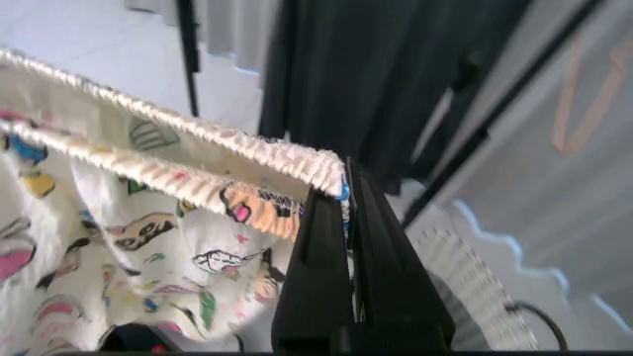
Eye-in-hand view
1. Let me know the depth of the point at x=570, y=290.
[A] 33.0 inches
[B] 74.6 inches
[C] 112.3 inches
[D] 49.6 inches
[D]
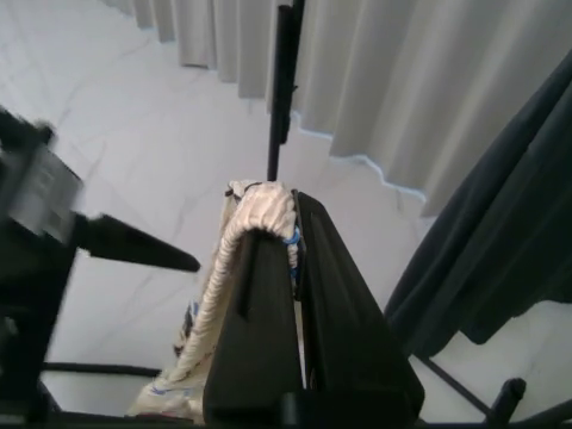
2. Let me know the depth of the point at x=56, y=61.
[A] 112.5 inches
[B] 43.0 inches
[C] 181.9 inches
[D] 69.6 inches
[D]
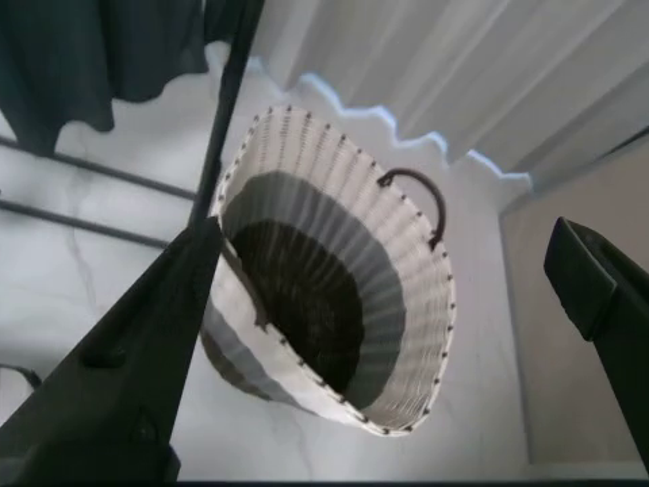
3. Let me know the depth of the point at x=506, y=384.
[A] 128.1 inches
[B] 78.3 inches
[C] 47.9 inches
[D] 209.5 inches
[C]
